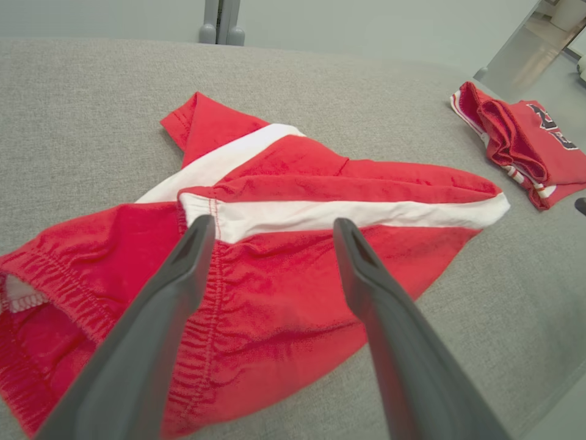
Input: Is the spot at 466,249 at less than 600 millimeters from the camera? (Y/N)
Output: Y
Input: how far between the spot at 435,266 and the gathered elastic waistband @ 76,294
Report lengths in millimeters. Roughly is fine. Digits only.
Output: 233
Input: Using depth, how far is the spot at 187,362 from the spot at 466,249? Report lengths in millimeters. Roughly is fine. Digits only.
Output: 250
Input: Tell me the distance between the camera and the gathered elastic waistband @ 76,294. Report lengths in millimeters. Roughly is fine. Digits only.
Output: 112
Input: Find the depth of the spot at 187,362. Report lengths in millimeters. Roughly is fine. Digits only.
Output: 113
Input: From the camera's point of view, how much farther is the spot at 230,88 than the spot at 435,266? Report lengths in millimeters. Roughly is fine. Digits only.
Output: 55
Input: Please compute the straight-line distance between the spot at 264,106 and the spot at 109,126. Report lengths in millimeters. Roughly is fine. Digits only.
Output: 142
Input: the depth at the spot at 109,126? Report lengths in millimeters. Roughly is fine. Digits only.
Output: 215
